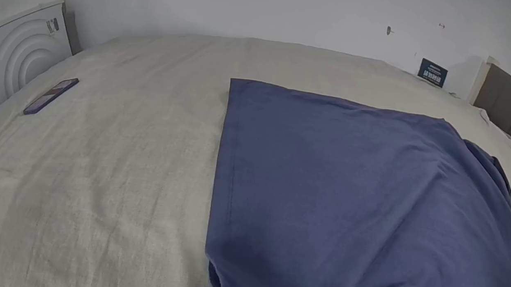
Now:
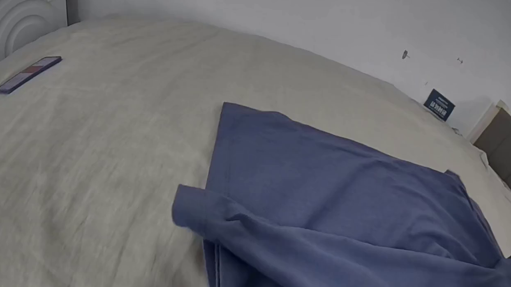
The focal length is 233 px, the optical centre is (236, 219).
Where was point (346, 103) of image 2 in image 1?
[337, 80]
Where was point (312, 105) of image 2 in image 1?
[305, 84]
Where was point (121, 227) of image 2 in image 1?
[157, 181]
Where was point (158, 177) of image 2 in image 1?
[182, 146]
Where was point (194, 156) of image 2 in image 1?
[209, 129]
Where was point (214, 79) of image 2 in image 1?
[217, 75]
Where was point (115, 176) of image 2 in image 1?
[147, 150]
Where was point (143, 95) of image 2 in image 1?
[159, 95]
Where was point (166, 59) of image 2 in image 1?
[173, 67]
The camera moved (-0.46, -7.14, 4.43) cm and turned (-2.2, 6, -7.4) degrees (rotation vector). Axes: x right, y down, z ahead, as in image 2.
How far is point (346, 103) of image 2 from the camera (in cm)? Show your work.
Match in image 1: (337, 80)
Lens distortion: too large to triangulate
Depth ≈ 44.5 cm
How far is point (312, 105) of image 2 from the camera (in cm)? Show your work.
Match in image 1: (305, 84)
Lens distortion: too large to triangulate
Depth ≈ 38.8 cm
